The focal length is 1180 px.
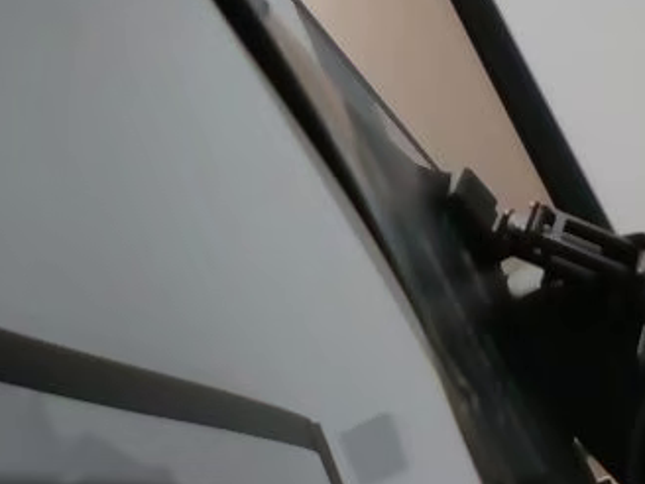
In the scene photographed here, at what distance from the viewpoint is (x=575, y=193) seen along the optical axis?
64.85 inches

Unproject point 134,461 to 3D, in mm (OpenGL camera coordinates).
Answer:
(-51, -60, -317)

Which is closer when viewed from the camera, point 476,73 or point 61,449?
point 61,449

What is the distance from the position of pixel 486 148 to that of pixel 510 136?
35mm

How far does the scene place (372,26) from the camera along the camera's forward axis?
1.766m

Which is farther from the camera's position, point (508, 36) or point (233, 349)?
point (508, 36)

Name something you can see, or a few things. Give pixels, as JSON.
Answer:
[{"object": "poster", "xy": [305, 75]}]

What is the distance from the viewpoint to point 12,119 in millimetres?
346

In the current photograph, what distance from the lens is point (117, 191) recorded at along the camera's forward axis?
400mm

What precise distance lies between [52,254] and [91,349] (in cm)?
3.0

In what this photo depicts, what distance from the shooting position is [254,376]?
443mm

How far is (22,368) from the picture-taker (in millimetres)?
284

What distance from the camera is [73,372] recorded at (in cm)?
30.8

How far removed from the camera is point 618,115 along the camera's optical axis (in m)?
1.679

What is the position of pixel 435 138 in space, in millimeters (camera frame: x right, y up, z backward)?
(160, 146, -1704)

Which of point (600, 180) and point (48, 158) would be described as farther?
point (600, 180)

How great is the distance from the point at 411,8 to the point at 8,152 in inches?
57.94

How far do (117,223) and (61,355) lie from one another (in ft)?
0.290
